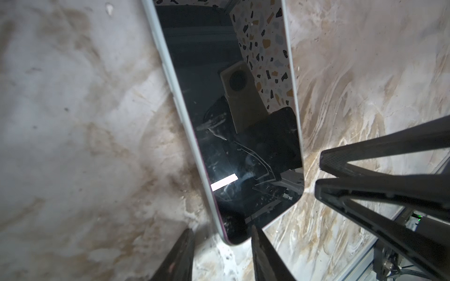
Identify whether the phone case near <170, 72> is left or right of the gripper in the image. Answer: Left, that's it.
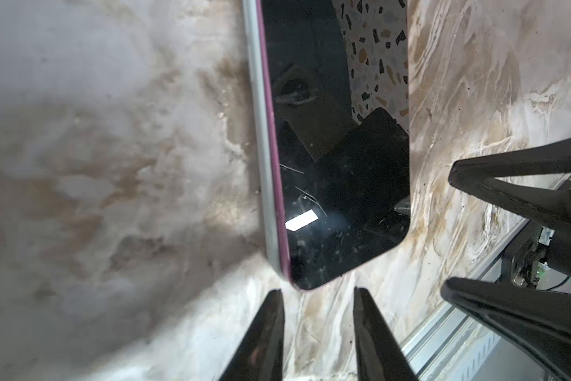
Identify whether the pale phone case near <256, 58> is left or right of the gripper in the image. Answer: Left, that's it.
